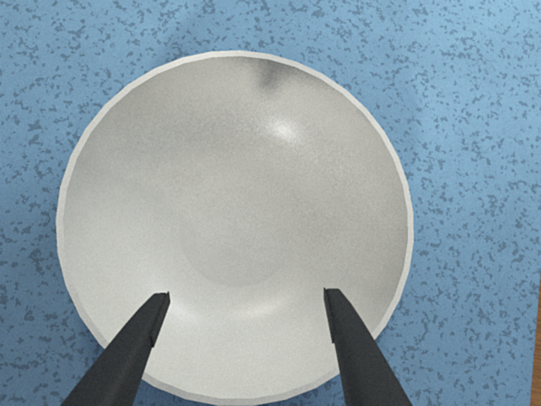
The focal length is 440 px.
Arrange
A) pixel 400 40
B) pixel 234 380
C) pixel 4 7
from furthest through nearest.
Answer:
1. pixel 400 40
2. pixel 4 7
3. pixel 234 380

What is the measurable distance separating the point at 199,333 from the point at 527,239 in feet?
0.72

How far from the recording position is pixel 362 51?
293mm

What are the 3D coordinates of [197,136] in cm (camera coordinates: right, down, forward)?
(-4.2, -3.9, 25.4)

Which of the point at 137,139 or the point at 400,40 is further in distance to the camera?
the point at 400,40

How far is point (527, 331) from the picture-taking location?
0.906 ft

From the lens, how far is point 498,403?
0.27 meters

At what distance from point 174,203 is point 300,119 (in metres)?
0.09

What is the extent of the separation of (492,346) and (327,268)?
11.8 cm

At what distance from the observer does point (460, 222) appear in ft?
0.93

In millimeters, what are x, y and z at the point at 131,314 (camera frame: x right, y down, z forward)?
(-70, 56, 218)

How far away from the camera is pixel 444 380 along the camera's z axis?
0.26 m

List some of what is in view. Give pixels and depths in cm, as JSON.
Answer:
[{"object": "bowl", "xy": [234, 222], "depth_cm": 25.6}]

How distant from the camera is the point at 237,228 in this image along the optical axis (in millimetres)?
256

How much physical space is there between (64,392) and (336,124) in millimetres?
205

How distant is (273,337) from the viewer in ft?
0.77

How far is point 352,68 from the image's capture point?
29.0cm

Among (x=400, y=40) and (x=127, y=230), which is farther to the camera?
(x=400, y=40)
